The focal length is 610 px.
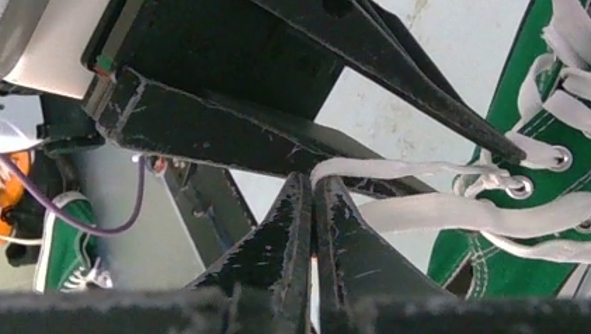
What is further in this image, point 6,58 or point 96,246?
point 96,246

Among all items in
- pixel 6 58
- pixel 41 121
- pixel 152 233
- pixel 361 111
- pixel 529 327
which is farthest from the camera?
pixel 152 233

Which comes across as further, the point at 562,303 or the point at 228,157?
the point at 228,157

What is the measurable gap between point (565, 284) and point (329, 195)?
17.8 cm

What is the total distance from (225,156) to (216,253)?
433 mm

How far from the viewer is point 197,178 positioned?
61.7 cm

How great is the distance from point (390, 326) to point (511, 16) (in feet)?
0.905

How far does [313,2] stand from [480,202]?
86mm

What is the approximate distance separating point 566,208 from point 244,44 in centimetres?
12.4

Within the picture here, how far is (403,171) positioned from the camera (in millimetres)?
195

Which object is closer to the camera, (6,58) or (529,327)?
(529,327)

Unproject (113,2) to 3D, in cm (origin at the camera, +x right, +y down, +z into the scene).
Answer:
(-5.2, -4.7, 17.1)

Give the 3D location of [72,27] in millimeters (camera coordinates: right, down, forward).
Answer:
(-64, -40, 172)

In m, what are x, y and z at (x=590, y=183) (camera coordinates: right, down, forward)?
(0.103, 0.006, 0.209)

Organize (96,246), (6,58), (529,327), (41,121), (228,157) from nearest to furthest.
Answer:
1. (529,327)
2. (6,58)
3. (228,157)
4. (41,121)
5. (96,246)

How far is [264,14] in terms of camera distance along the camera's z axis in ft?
0.609

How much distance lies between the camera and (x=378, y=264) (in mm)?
89

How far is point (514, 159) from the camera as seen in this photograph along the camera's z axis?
19.7cm

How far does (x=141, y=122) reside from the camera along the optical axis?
0.169 metres

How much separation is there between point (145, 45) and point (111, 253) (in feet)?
2.662

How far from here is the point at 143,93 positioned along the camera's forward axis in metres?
0.165

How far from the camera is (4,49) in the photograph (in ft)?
0.493

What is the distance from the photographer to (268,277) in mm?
86
